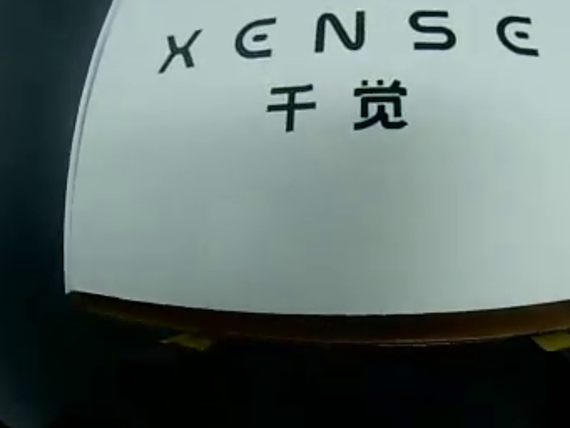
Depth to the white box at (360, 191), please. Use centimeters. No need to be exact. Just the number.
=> 9
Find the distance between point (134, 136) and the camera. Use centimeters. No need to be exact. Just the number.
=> 11
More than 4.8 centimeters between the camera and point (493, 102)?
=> yes
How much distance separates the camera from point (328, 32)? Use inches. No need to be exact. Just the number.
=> 4
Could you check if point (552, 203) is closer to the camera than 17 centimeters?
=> yes
